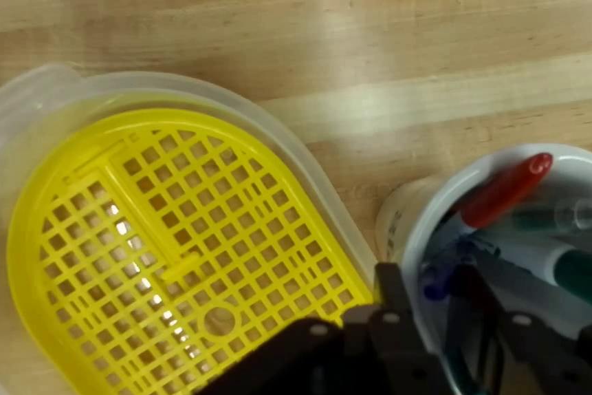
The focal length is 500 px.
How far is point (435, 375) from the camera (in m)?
0.098
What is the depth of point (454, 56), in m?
0.282
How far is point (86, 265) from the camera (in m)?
0.263
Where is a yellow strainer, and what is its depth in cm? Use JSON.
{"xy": [176, 253], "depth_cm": 26.7}
